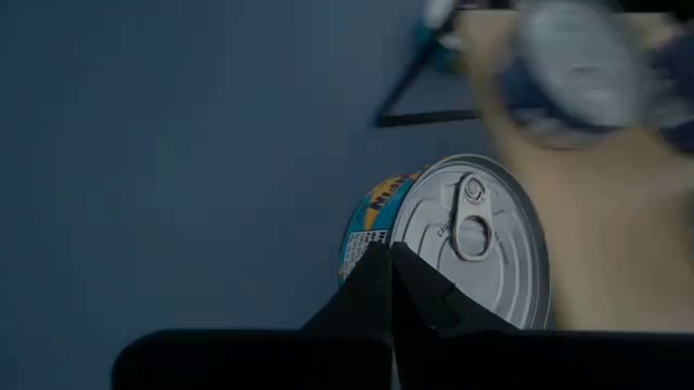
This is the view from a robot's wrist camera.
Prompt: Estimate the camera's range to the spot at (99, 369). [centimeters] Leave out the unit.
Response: 23.4

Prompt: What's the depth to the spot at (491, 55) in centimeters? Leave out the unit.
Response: 20.8

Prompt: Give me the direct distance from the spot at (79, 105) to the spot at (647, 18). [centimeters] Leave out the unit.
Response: 45.0

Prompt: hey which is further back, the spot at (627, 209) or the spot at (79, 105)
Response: spot at (79, 105)

